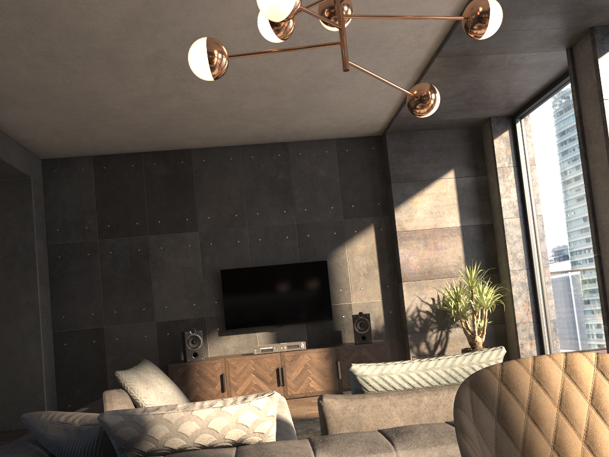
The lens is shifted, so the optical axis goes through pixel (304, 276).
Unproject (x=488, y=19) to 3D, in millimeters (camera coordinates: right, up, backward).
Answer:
(880, 1229, -2510)

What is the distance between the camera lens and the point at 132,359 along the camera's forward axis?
240 inches

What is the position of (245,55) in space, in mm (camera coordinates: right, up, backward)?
(-274, 1038, -2460)

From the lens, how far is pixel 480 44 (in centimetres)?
433

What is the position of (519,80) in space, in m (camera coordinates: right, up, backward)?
(2.10, 1.92, -5.12)

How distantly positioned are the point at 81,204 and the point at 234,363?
263cm

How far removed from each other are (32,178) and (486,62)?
489cm

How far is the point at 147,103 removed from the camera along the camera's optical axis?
495 centimetres

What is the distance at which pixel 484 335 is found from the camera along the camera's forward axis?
228 inches

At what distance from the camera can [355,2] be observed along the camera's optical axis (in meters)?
3.64

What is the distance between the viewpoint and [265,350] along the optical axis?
5744mm

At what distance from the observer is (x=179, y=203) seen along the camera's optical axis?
6.27 m

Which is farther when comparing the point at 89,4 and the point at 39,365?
the point at 39,365

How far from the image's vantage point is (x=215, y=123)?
18.4ft

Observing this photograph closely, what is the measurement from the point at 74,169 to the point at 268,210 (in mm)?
2341

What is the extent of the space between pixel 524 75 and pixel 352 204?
2.32 meters

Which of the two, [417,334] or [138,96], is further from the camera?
[417,334]

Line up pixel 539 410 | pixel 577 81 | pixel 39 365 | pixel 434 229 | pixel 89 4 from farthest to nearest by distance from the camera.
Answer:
pixel 434 229, pixel 39 365, pixel 577 81, pixel 89 4, pixel 539 410

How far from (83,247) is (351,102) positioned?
3475mm

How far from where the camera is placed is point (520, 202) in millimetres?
6048

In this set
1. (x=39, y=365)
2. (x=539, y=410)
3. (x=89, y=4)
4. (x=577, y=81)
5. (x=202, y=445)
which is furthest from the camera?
(x=39, y=365)

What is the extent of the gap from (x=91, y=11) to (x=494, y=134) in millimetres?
4462

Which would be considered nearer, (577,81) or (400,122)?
(577,81)
